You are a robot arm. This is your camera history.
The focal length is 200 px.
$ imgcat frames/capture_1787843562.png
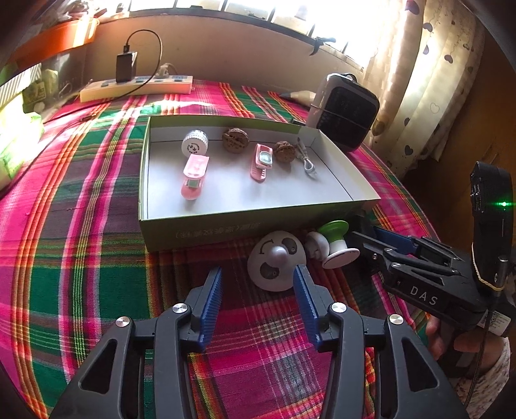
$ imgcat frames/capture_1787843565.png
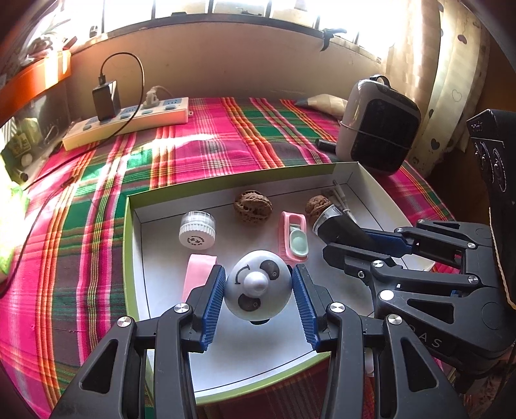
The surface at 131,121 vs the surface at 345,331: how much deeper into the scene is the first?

18.5 cm

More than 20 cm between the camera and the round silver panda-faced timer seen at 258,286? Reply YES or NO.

NO

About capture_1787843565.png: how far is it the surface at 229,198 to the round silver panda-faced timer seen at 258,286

9.4 cm

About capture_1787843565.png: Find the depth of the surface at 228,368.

10.0 cm

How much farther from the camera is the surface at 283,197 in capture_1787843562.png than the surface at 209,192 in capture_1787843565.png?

3.8 cm

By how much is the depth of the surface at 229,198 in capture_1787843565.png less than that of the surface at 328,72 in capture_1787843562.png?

33.0 cm

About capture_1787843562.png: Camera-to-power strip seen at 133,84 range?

26.3 cm

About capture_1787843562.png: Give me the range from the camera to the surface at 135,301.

10.1 cm

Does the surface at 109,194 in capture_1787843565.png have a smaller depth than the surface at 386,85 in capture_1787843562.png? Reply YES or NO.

YES

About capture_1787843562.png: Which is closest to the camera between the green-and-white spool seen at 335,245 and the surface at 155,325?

the surface at 155,325

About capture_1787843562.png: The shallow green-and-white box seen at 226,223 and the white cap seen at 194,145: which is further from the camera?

the white cap

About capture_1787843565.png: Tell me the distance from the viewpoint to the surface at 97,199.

16.6 cm

